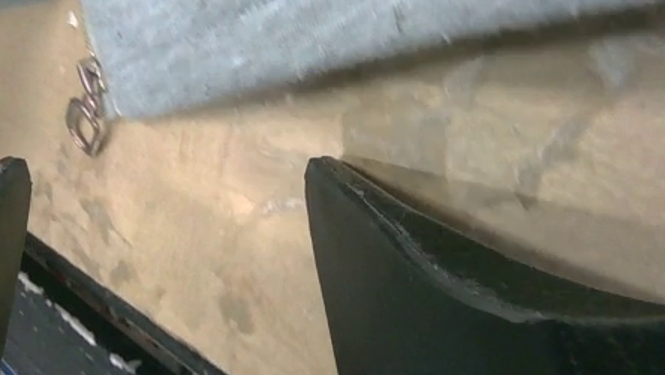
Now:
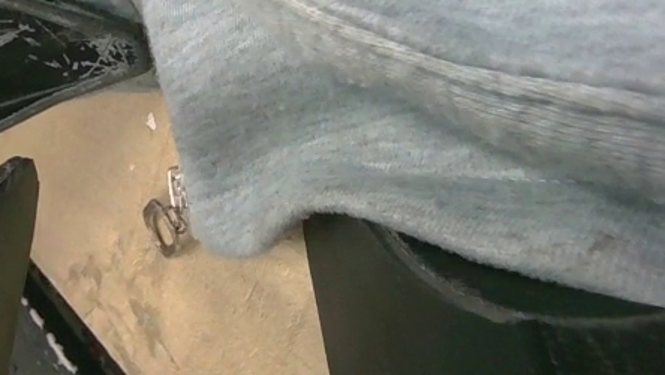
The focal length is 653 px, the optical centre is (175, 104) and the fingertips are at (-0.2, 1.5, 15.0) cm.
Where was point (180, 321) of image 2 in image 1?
[125, 200]
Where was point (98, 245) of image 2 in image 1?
[43, 159]
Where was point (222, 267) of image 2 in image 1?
[152, 131]
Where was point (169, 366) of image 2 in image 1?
[123, 248]
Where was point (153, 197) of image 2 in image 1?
[71, 96]
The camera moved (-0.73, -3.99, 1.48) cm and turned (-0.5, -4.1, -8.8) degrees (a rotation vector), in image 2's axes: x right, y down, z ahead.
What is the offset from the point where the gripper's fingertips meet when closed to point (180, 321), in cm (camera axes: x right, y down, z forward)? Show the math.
In image 1: (125, 200)
Lens distortion: small
Without the rotation = (125, 200) rotated by (0.5, 4.1, 8.8) degrees = (158, 189)
Disparity in y = 189 - 321 = -132 px
Pixels from centre = 189 - 104 = 85 px
Depth = (focal length · move down - pixels from centre · move ahead) / disparity = (653 · (-3.99) - 85 · 1.48) / (-132) = (-2605.47 - 125.8) / (-132) = -2731.27 / (-132) = 20.7 cm
Right of the camera = (x - centre x) · depth / focal length = (180 - 175) · 20.7 / 653 = 0.2 cm
Down from the camera = (y - centre y) · depth / focal length = (321 - 104) · 20.7 / 653 = 6.9 cm
From the fingertips = (right, down, depth) - fingertips = (0.2, 6.9, 20.7) - (-0.2, 1.5, 15.0) = (0.4, 5.4, 5.7) cm
Is that point where the fingertips would close? no
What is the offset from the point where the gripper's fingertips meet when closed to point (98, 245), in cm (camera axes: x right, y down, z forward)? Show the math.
In image 1: (43, 159)
Lens distortion: small
Without the rotation = (43, 159) rotated by (0.5, 4.1, 8.8) degrees = (85, 136)
Disparity in y = 136 - 245 = -109 px
Pixels from centre = 136 - 104 = 32 px
Depth = (focal length · move down - pixels from centre · move ahead) / disparity = (653 · (-3.99) - 32 · 1.48) / (-109) = (-2605.47 - 47.36) / (-109) = -2652.83 / (-109) = 24.3 cm
Right of the camera = (x - centre x) · depth / focal length = (98 - 175) · 24.3 / 653 = -2.9 cm
Down from the camera = (y - centre y) · depth / focal length = (245 - 104) · 24.3 / 653 = 5.2 cm
From the fingertips = (right, down, depth) - fingertips = (-2.9, 5.2, 24.3) - (-0.2, 1.5, 15.0) = (-2.7, 3.7, 9.3) cm
Is that point where the fingertips would close? no
